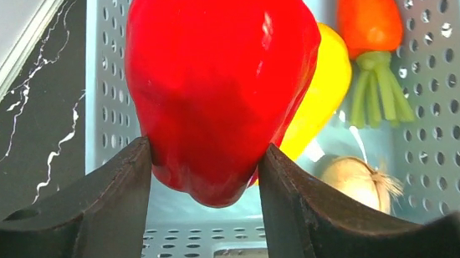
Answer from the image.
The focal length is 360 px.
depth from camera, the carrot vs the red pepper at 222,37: farther
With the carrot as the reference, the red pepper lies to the left in the picture.
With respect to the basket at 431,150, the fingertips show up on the left side of the frame.
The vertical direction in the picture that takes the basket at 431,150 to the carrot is up.
